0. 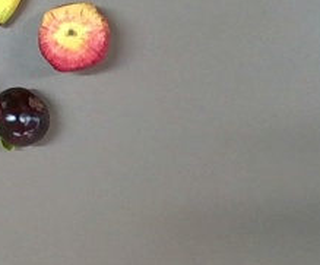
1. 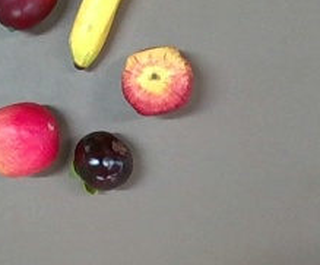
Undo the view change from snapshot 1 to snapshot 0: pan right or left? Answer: left
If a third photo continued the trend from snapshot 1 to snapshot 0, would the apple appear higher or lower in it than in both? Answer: higher
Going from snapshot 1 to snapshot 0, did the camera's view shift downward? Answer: yes
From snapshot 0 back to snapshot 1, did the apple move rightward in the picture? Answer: yes
